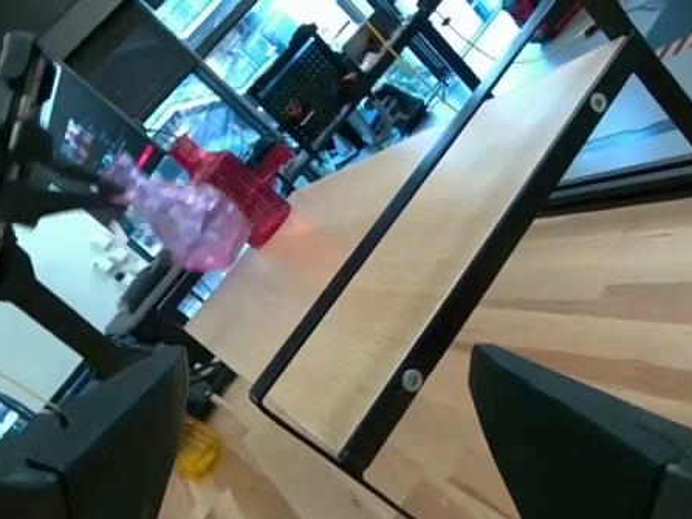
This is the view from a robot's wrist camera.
**Relative to the gripper, how far over to the left or right is the black frame rail at pixel x=635, y=62 (metres)? Leave out the unit. Positive means right.**
+0.138

**Please estimate how far the black frame rail at pixel x=635, y=62 lies ahead of the gripper tips along its pointing axis. [metres] Leave out the unit.**
0.135

